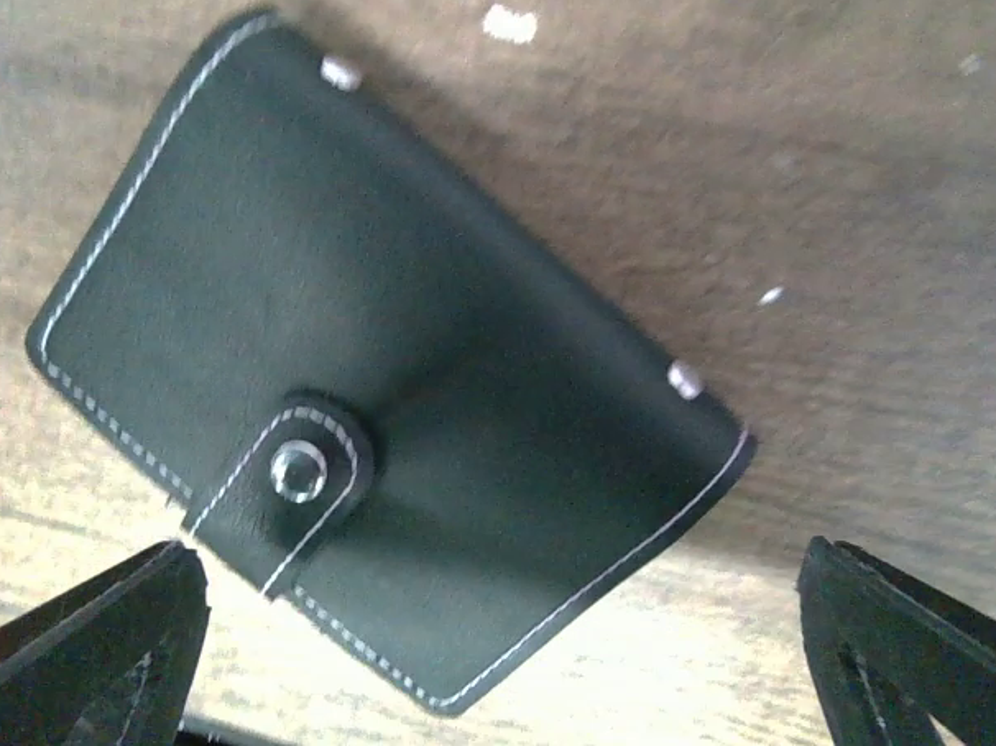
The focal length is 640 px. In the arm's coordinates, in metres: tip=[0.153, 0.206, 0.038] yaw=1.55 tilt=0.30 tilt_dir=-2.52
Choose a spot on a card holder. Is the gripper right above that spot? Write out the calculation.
Card holder: at (387, 405)
Going straight down, the gripper lands at: (514, 546)
Gap right in the picture: about -0.020 m
Gap up in the picture: about 0.024 m
Picture right, in the arm's axes = (cos(yaw), sin(yaw)) = (cos(1.55), sin(1.55)) = (0.021, 1.000)
Picture up, in the arm's axes = (-sin(yaw), cos(yaw)) = (-1.000, 0.021)
Move = gap right * picture right + gap up * picture up = -0.020 * (0.021, 1.000) + 0.024 * (-1.000, 0.021) = (-0.024, -0.019) m
Goal = tip + move = (0.153, 0.206) + (-0.024, -0.019) = (0.129, 0.187) m
Distance to move = sqrt((-0.024)^2 + (-0.019)^2) = 0.031 m
Lined up (within 0.02 m)? 0.031 >= 0.02, so no
